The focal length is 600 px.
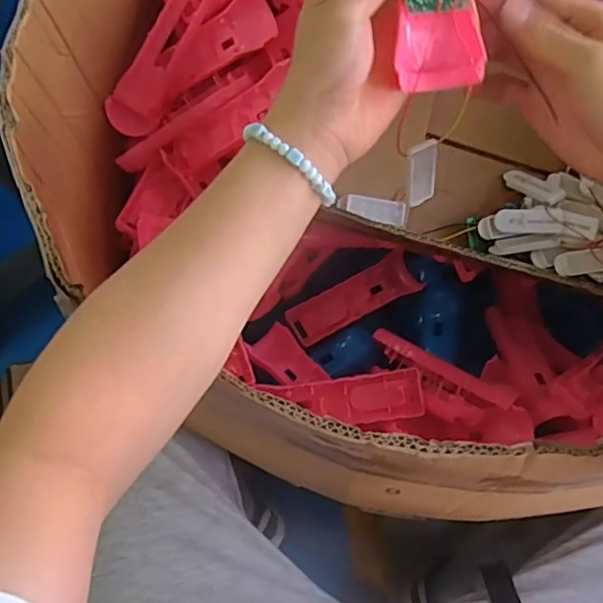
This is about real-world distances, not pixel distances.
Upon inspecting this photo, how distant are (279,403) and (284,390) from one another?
0.19 meters

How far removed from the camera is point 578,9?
0.34 meters

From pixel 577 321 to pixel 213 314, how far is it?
466mm

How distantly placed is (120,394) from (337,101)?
0.622ft

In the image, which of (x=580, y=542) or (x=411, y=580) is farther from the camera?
(x=411, y=580)

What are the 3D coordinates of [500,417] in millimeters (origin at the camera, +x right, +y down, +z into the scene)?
(173, 101, 516)

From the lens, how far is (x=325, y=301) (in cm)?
62.5

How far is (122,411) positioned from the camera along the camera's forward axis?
0.994ft

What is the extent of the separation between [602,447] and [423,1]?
266 millimetres

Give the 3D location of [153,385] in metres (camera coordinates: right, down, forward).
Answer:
(-0.076, 0.043, 0.311)

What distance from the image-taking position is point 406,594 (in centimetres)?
96.3

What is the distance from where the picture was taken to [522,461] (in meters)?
0.33

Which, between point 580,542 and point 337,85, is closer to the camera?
point 337,85

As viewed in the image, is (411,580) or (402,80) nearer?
(402,80)

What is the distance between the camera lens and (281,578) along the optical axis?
50.9 centimetres

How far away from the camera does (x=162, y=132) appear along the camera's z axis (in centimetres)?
59.6

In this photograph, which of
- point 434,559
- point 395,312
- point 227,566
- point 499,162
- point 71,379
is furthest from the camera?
point 434,559

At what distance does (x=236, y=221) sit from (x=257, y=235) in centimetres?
1.3

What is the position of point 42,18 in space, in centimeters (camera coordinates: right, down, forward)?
(-19.6, -21.5, 46.1)

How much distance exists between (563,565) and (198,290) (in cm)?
43.4

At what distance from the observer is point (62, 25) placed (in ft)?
1.60

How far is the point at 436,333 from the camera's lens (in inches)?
24.84

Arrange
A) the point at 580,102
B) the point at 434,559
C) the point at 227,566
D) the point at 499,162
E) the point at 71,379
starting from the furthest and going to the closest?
the point at 434,559 → the point at 499,162 → the point at 227,566 → the point at 580,102 → the point at 71,379
